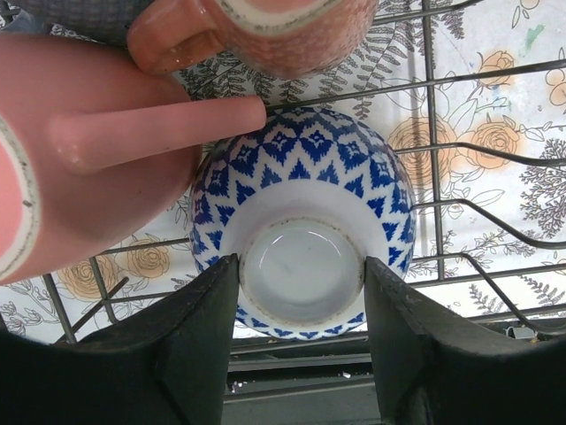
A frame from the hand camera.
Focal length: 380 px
**Which is at less depth: the spot at [355, 228] or the spot at [3, 275]?**
Closer: the spot at [3, 275]

**Which is at less depth: the spot at [3, 240] or the spot at [165, 388]?**
Closer: the spot at [165, 388]

**Which is at less depth: the spot at [521, 256] or the spot at [185, 57]?**
Closer: the spot at [185, 57]

